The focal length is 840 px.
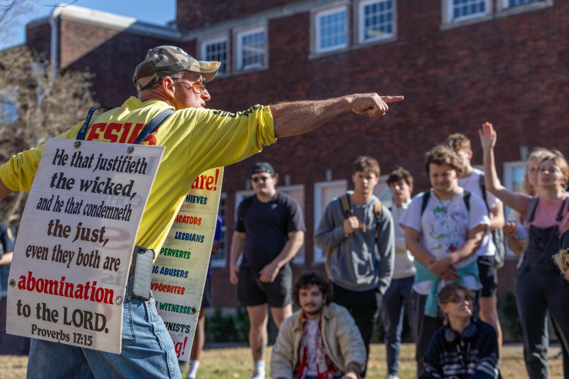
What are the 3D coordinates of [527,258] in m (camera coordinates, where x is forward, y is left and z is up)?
(6.99, -2.02, -0.57)

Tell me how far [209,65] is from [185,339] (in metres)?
1.42

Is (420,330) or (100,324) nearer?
(100,324)

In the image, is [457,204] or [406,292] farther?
[406,292]

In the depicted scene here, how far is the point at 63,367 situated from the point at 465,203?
469 cm

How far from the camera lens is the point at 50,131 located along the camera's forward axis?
74.6 feet

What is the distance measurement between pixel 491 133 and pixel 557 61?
11.4 meters

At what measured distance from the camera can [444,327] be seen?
7.18 metres

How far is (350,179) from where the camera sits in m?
20.9

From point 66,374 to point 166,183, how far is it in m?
0.98

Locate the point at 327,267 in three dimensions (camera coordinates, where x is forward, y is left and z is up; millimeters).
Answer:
(8656, -446, -807)

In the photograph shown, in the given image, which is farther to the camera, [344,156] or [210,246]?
[344,156]

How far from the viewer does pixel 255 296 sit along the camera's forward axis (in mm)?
9406

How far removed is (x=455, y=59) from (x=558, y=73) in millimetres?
2478

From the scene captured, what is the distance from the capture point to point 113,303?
3611mm

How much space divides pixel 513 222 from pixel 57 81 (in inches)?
703

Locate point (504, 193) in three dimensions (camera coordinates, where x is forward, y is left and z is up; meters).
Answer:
(7.31, -1.91, -0.03)

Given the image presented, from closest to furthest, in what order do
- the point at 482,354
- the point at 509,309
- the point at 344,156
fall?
the point at 482,354
the point at 509,309
the point at 344,156

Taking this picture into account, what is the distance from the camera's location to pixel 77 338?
146 inches

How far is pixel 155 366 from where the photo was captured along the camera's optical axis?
3.70 meters

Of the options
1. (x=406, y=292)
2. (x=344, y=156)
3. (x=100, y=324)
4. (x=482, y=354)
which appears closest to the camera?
(x=100, y=324)

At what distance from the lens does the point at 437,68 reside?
64.1 ft

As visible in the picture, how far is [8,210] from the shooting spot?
22500mm
